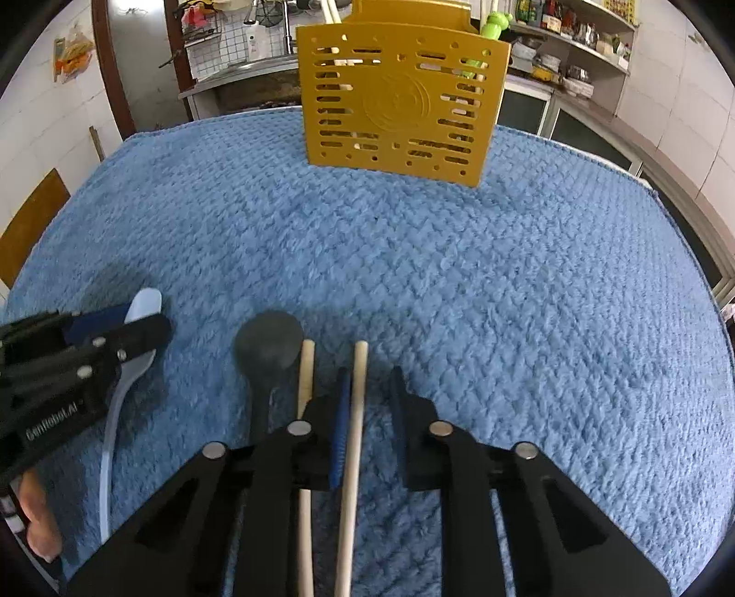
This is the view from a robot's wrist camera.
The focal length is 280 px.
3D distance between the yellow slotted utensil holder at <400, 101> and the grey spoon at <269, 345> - 7.4 in
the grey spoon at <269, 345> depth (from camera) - 5.3 in
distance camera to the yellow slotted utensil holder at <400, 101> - 6.7 in
